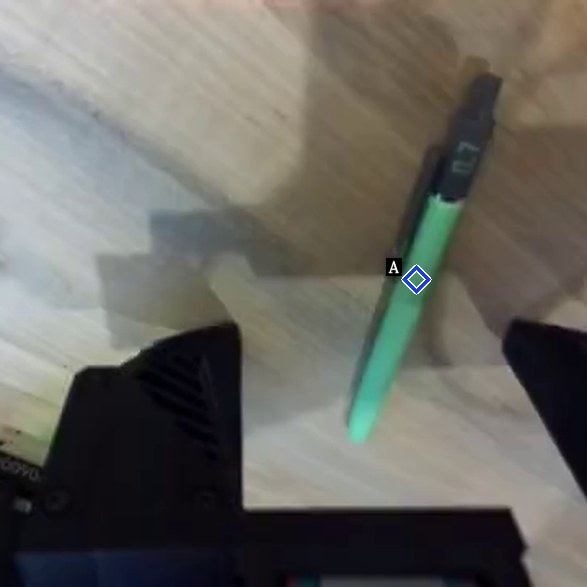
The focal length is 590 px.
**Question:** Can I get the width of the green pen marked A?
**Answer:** Approx. 1.5 centimetres.

